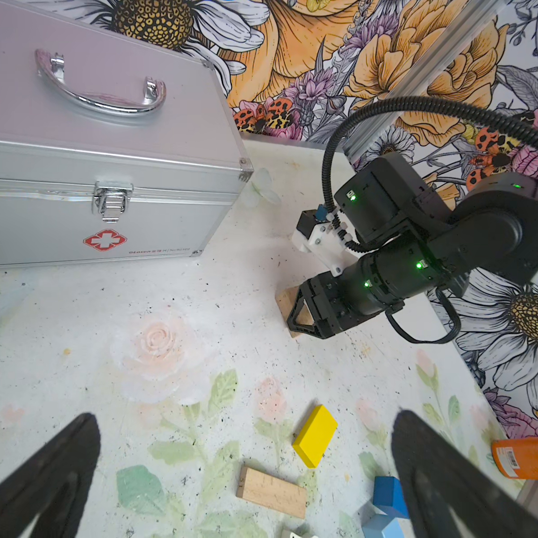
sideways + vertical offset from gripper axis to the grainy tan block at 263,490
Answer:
Right 0.7 in / down 9.6 in
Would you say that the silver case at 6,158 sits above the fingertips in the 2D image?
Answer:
Yes
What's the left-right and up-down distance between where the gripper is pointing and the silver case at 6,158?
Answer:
Left 6.2 in / up 2.1 in
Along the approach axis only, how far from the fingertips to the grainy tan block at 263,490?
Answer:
About 4.5 in
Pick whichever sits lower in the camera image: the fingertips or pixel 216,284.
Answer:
The fingertips
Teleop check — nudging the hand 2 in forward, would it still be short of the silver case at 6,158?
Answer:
Yes
